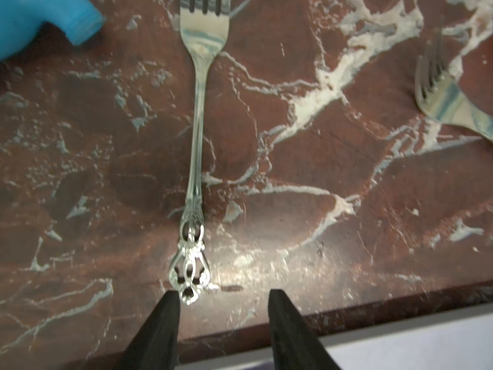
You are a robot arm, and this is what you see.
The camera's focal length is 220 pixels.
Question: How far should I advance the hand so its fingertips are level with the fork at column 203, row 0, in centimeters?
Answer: 8.4 centimeters.

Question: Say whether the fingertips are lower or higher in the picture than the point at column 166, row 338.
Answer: Higher.

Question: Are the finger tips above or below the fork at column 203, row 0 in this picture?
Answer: Below.

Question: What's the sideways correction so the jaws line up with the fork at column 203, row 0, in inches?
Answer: Left: 0.4 inches.

